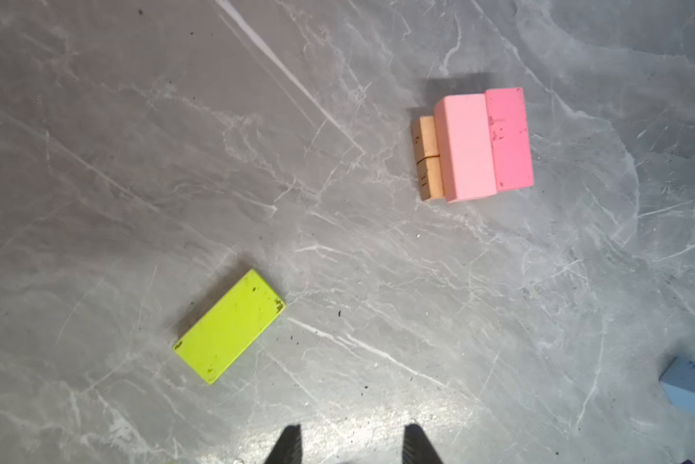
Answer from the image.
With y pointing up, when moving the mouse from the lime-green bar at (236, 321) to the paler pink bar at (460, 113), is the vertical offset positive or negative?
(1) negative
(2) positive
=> (2) positive
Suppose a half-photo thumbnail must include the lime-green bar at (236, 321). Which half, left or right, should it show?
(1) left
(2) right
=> (1) left
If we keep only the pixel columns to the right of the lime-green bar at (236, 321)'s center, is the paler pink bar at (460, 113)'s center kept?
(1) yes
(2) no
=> (1) yes
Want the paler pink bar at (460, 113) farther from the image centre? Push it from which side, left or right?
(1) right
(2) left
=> (2) left
